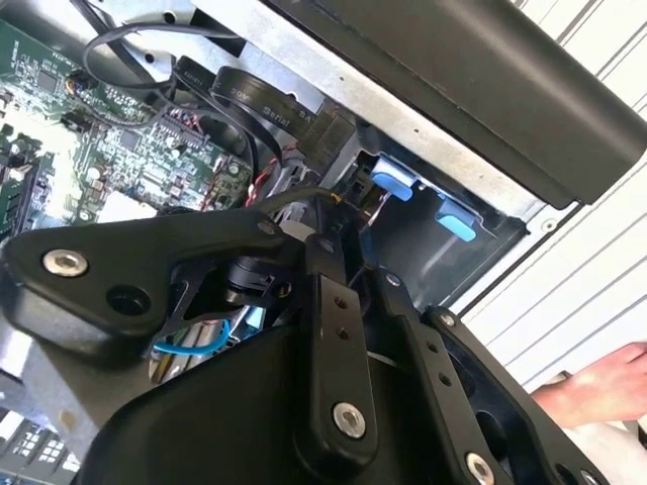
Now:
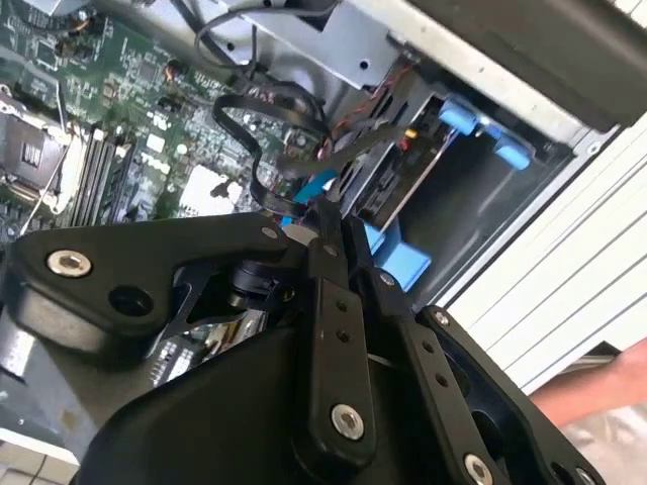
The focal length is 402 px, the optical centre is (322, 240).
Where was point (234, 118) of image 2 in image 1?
[155, 140]
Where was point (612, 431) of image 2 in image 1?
hidden
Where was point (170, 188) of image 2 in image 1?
[83, 215]
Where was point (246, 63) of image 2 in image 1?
[166, 78]
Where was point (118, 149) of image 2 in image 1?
[12, 171]
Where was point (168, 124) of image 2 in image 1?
[76, 144]
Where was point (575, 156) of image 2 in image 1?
[529, 232]
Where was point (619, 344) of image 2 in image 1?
[569, 366]
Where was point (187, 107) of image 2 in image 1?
[98, 126]
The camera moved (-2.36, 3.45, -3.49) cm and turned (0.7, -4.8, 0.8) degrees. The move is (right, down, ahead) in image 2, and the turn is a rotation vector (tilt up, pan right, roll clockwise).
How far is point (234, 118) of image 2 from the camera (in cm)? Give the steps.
Same point in image 1: (155, 140)
Lens distortion: small
Corrected for the turn = (155, 140) rotated by (-0.7, 4.8, -0.8) degrees = (192, 150)
Shift in x = 192 - 234 = -42 px
Pixels from centre = 192 - 322 = -130 px
Depth = (focal length · move right - pixels from centre · move ahead) / shift = (402 · (-2.36) - (-130) · (-3.49)) / (-42) = (-948.72 - 453.7) / (-42) = -1402.42 / (-42) = 33.4 cm
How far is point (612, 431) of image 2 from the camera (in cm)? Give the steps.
Same point in image 1: hidden, so can't triangulate
Depth ≈ 63.4 cm
